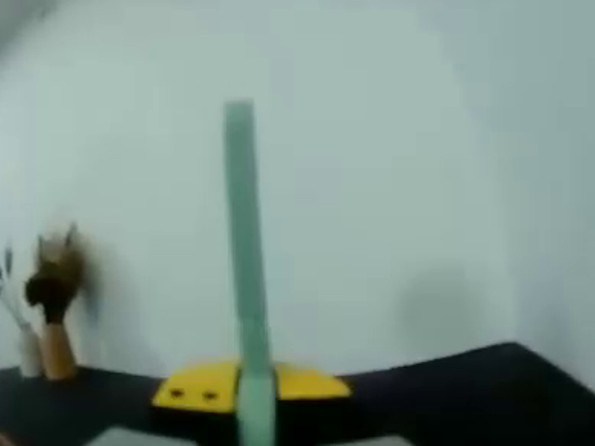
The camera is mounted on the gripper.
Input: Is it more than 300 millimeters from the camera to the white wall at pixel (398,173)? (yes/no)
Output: Yes
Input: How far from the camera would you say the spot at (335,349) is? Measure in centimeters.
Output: It's roughly 53.0 centimeters from the lens.
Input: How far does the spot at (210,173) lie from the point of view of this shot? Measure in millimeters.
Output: Estimated at 614 millimeters.
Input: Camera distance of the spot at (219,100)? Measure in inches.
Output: Roughly 24.5 inches from the viewpoint.
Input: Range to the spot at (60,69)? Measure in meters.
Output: Roughly 0.813 meters from the viewpoint.
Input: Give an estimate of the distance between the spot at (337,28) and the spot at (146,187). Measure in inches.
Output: They're about 21.2 inches apart.
